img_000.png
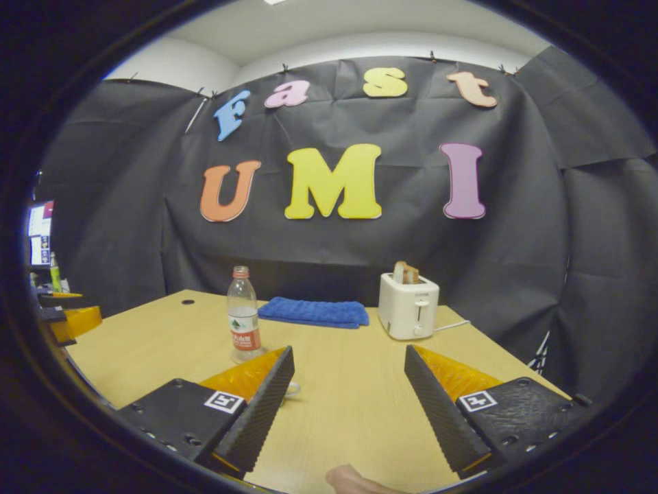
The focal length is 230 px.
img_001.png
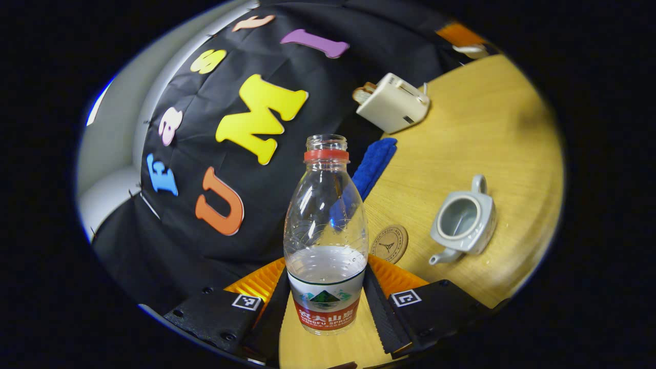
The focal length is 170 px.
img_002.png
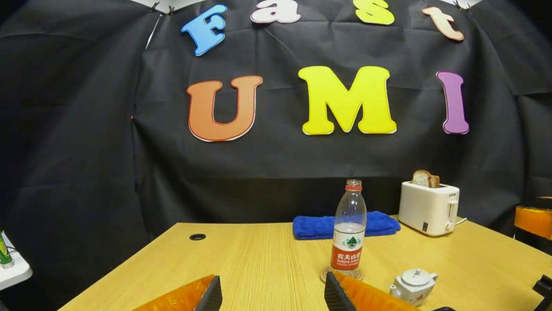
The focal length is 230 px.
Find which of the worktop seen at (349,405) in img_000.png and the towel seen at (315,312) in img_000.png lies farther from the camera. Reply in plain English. I think the towel.
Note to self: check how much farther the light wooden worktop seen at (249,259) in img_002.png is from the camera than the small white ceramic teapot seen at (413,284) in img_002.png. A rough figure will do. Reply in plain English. The light wooden worktop seen at (249,259) in img_002.png is 10in farther back.
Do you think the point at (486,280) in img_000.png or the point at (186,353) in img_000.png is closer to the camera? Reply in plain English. The point at (186,353) in img_000.png is the nearer one.
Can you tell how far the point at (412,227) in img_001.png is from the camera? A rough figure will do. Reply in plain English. Roughly 9in.
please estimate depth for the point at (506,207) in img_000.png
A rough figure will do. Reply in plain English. 22in or so.
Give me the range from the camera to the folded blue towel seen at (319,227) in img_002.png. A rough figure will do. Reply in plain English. Depth: 25in.
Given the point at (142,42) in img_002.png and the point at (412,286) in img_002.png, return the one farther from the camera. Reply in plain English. Looks like the point at (142,42) in img_002.png.
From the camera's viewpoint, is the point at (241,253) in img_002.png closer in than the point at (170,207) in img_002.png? yes
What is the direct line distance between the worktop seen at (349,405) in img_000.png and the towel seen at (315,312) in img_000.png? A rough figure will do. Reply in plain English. I'd say 17in.
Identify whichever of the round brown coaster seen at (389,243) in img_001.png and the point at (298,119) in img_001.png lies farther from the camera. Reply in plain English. I think the point at (298,119) in img_001.png.
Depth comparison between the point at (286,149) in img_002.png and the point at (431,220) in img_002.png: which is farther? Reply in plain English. Looks like the point at (286,149) in img_002.png.
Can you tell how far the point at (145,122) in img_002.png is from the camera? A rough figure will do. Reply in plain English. That's 31in.
